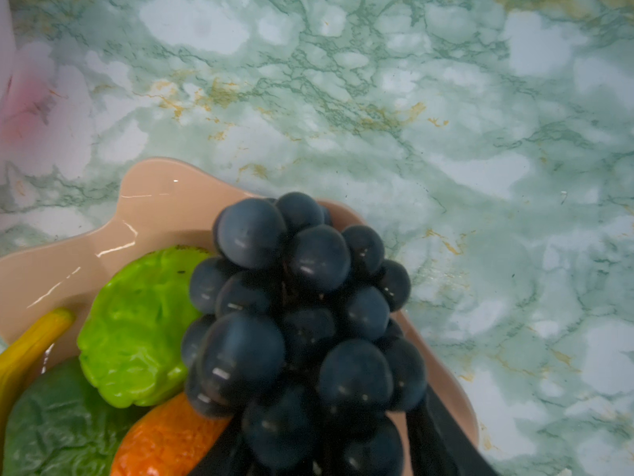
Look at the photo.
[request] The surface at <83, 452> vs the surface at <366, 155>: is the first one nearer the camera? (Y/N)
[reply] Y
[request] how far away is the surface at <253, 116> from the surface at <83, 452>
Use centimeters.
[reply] approx 18.8 cm
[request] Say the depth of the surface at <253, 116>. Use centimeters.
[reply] Maybe 19.3 cm.
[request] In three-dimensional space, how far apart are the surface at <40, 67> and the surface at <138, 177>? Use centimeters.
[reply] Estimated: 17.7 cm.
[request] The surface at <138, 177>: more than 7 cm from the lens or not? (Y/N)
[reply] Y
